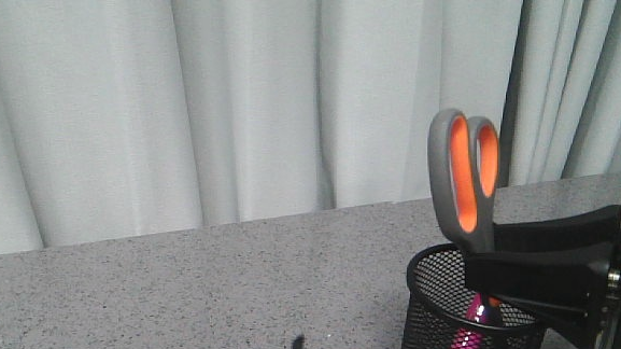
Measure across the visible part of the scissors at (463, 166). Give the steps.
Physical span ≈ 7.2 cm
Edge pixels: (463, 114), (463, 251)
Apparent span = 251 - 114 = 137 px
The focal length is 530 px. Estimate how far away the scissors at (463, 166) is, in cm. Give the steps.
Depth = focal length · physical span / apparent span = 530 · 7.2 / 137 = 27.9 cm
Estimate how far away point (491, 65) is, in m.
0.602
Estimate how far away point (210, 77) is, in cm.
50.8
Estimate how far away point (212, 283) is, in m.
0.479
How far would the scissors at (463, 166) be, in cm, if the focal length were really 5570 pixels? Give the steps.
Depth = focal length · physical span / apparent span = 5570 · 7.2 / 137 = 292.7 cm
